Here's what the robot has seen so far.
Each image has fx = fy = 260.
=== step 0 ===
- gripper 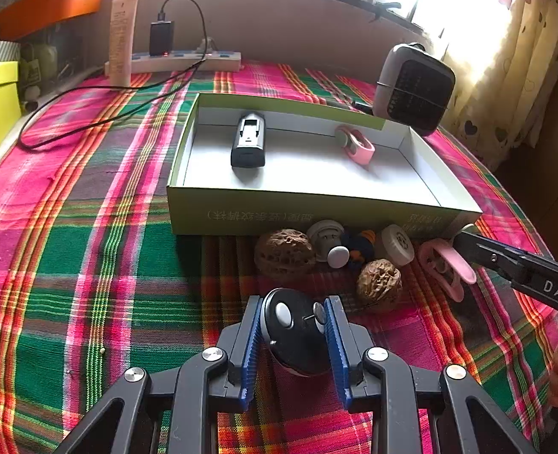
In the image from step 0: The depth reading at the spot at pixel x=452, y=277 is 15.4 cm.
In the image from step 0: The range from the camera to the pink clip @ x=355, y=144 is 23.7 cm.
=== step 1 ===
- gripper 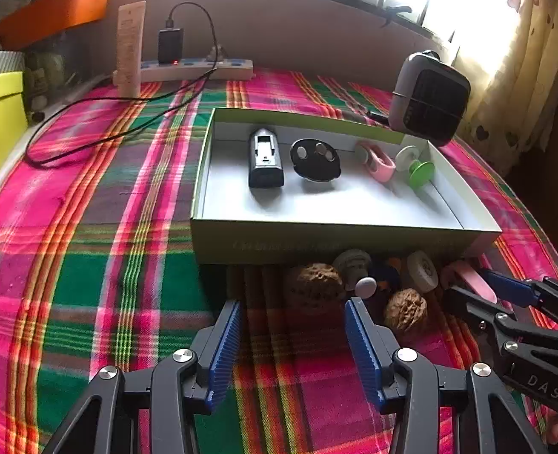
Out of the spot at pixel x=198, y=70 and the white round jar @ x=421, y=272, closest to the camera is the white round jar @ x=421, y=272.
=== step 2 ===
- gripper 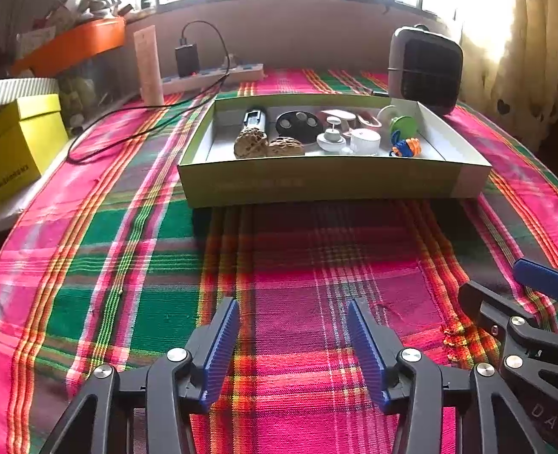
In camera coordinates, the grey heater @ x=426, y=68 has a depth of 28.2 cm.
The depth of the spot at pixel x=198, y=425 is 8.4 cm.
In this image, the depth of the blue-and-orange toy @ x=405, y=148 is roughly 20.9 cm.
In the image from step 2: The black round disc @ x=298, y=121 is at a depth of 23.6 cm.
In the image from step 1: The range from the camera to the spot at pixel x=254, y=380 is 10.7 cm.
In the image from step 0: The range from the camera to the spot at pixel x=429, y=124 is 33.5 cm.
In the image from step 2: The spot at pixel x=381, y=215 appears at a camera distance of 17.0 cm.
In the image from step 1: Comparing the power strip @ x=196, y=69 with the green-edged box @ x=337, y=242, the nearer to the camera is the green-edged box.
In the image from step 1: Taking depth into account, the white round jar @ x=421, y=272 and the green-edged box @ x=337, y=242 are 5.6 cm apart.
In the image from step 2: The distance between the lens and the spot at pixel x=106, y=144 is 28.7 cm.
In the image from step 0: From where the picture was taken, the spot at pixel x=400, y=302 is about 14.5 cm away.
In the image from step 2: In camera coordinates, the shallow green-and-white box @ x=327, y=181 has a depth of 16.8 cm.
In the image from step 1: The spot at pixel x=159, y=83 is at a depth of 36.0 cm.
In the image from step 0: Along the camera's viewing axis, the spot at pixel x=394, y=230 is 15.3 cm out.
